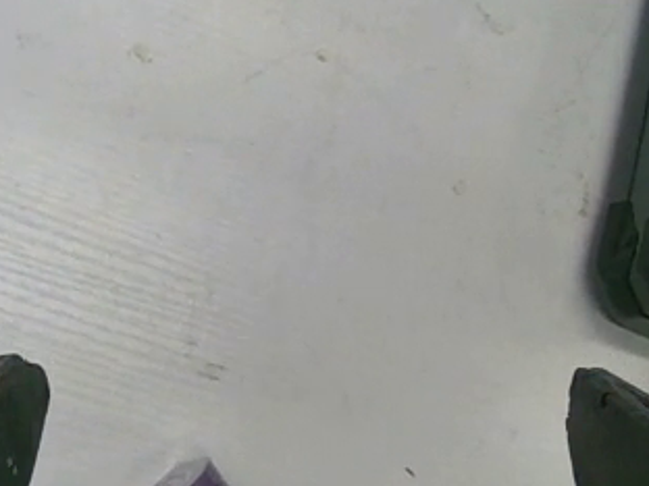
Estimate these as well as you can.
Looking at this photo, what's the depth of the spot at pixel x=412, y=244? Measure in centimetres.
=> 36.2 cm
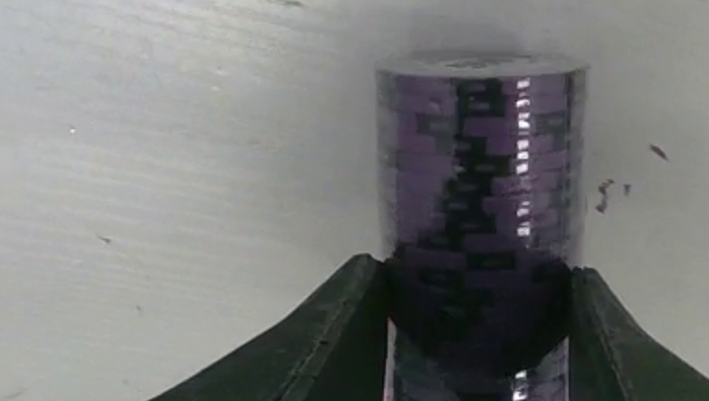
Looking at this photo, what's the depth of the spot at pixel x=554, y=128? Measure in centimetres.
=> 13.2 cm
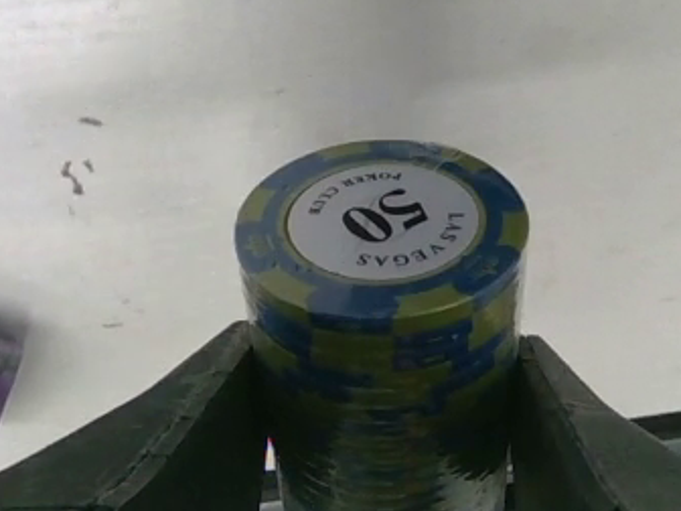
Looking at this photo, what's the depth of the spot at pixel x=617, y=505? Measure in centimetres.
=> 7.4 cm
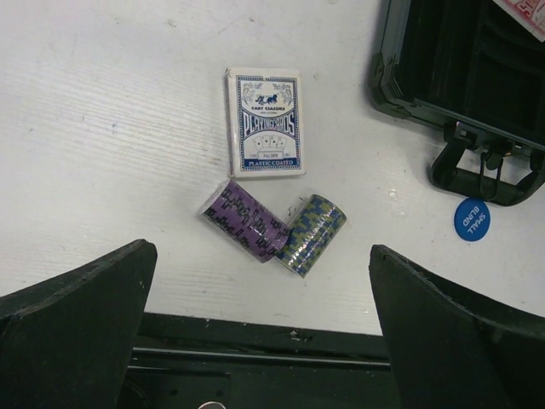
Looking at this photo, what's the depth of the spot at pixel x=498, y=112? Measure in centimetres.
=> 40.4 cm
